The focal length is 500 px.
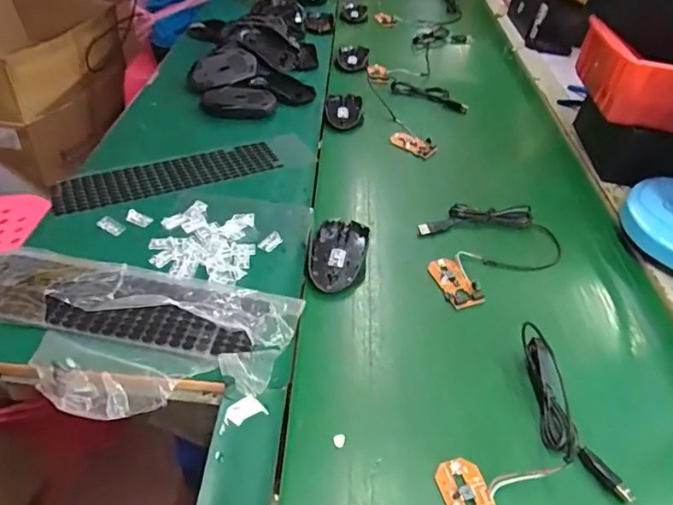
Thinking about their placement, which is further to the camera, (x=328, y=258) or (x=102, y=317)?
(x=328, y=258)

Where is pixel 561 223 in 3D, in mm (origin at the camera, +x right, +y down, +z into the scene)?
(426, -54, 936)

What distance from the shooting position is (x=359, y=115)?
79.9cm

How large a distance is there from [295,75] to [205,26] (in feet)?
0.941

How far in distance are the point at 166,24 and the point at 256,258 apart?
1.215 metres

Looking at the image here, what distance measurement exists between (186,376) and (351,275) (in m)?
0.199

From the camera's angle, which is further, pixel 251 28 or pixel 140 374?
pixel 251 28

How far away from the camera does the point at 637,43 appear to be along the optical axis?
795 mm

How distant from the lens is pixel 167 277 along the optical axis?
49.6 centimetres

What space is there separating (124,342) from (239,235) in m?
0.170

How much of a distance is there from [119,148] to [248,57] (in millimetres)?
264

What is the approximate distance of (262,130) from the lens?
743 mm

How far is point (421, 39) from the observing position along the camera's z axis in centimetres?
111.9

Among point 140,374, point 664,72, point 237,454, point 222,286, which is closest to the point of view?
point 237,454

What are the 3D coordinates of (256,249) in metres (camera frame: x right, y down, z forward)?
(-0.088, -0.003, 0.543)

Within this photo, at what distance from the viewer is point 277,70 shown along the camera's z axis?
0.848m

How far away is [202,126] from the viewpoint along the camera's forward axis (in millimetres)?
729

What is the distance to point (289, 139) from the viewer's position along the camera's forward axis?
28.84 inches

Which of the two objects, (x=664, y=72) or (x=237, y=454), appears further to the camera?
(x=664, y=72)

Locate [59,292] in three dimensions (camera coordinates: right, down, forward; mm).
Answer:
(-252, 36, 449)

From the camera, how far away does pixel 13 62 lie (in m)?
1.235

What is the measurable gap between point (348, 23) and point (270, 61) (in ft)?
1.460

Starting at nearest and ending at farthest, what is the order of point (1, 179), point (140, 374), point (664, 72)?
point (140, 374) < point (664, 72) < point (1, 179)
